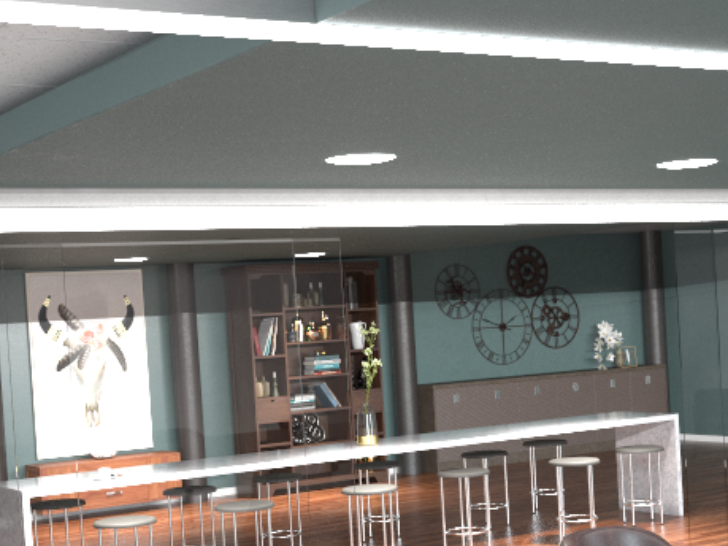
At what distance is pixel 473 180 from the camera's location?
6.05 meters

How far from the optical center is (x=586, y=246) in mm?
14613

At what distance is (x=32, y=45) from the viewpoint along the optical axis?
3.56 meters

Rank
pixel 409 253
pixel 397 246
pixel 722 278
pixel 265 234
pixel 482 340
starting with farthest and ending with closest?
pixel 482 340 > pixel 409 253 > pixel 397 246 > pixel 722 278 > pixel 265 234

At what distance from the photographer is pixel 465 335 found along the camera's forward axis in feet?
45.1

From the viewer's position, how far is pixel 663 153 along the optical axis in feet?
17.7

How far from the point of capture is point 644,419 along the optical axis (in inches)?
369

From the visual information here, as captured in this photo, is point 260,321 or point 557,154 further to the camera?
point 260,321

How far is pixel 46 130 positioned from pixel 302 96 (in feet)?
2.83

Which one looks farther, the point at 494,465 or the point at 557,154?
the point at 494,465

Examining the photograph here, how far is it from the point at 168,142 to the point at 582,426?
537 centimetres

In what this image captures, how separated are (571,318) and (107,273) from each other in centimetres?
938

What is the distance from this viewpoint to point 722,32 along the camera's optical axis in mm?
3039

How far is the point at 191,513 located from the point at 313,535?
60 cm

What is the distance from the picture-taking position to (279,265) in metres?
6.06

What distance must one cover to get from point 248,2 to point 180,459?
134 inches

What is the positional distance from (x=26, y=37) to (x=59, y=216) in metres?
2.14

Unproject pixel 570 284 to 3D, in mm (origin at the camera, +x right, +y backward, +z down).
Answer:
(2127, -14477, 126)

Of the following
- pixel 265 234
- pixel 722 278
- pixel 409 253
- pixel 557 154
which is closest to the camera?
pixel 557 154

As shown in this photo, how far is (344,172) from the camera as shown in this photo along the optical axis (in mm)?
5435

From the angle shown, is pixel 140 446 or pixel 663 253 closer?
pixel 140 446

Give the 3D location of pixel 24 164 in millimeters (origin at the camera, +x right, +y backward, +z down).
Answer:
(-1102, -4631, -350)

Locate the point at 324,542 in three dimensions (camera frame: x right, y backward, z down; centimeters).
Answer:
(-17, -610, 118)
